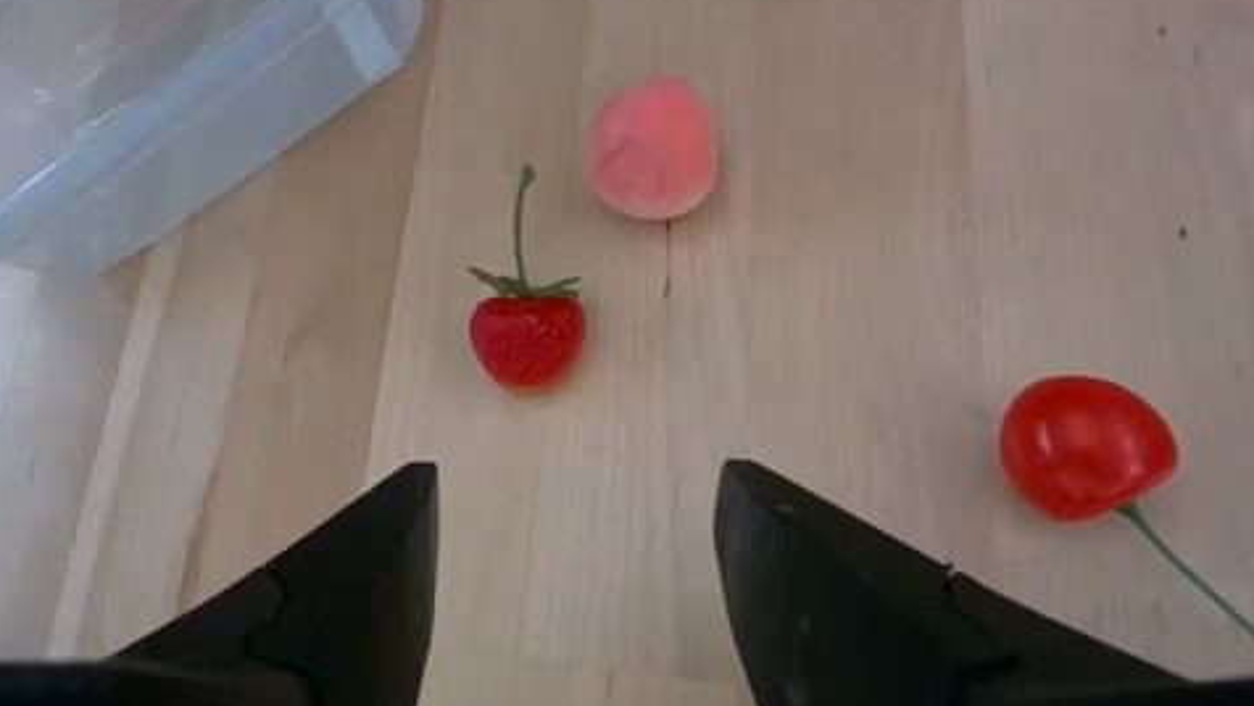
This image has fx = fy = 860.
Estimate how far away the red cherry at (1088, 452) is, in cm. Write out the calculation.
Physical size ~ 2.4 cm
Endpoints: (1056, 378), (1112, 508)
Size in the image = sqrt((1112 - 1056)**2 + (508 - 378)**2) = 142 px
Distance = focal length * physical size / size in the image = 860 * 2.4 / 142 = 14.5 cm
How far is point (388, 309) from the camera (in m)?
0.230
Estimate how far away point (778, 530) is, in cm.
8.6
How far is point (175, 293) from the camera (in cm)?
26.1
